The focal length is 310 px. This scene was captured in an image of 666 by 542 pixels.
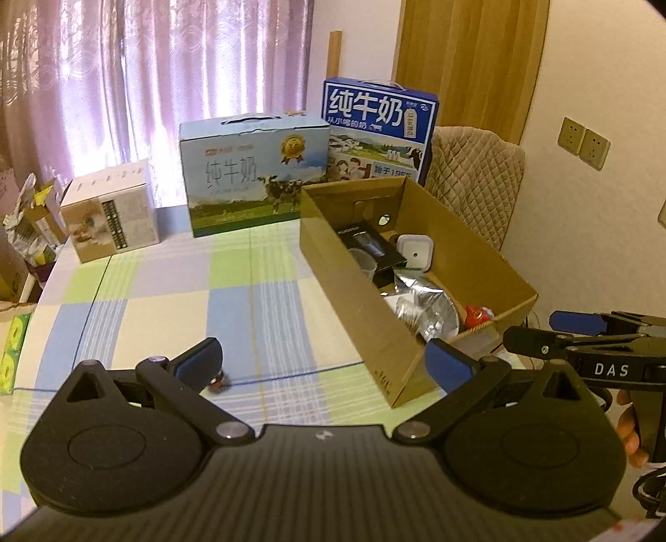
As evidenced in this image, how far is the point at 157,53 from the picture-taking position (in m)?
0.969

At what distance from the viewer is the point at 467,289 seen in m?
0.474

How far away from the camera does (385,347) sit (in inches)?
13.17

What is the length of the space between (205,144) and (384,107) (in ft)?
1.101

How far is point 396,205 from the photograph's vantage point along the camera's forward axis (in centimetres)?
59.5

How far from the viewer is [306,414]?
0.344 meters

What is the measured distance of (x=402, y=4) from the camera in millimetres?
483

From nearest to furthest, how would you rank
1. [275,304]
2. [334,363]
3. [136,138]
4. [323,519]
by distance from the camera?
[323,519], [334,363], [275,304], [136,138]

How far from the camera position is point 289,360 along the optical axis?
15.76 inches

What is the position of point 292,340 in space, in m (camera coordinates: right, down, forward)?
(-0.045, 0.103, 0.425)

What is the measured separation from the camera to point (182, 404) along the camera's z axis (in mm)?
67

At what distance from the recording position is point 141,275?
484mm

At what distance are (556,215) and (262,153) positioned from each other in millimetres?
835

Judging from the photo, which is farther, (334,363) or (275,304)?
(275,304)

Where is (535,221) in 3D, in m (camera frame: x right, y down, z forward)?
(0.670, -0.143, 0.816)

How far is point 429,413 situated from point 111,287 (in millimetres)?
555

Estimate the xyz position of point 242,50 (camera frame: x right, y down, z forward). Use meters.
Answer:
(-0.360, -0.946, 1.095)

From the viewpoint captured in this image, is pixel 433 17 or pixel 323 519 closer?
pixel 323 519

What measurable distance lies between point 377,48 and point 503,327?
0.680 m

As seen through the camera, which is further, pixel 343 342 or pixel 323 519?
pixel 343 342

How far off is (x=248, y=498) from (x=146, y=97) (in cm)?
153.4

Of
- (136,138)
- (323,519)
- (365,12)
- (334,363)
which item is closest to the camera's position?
(323,519)

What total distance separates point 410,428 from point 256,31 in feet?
4.880
